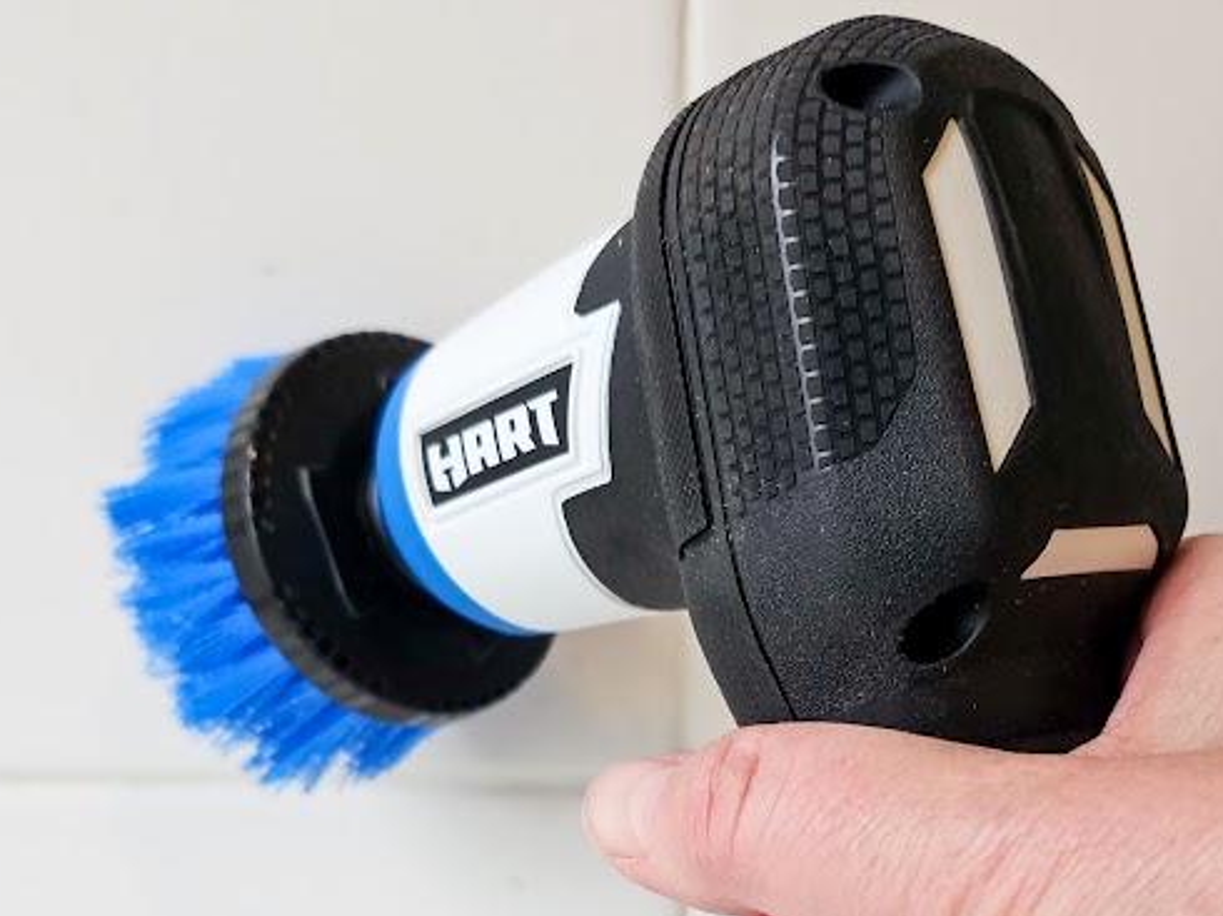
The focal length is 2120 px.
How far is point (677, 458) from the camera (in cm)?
25.5
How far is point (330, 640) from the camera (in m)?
0.31
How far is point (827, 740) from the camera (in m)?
0.25
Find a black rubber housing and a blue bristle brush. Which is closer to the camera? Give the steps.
Black rubber housing: pixel (924, 587), depth ≈ 24.4 cm
Blue bristle brush: pixel (300, 567), depth ≈ 31.2 cm
Compare the depths: 24.4 < 31.2
Answer: black rubber housing
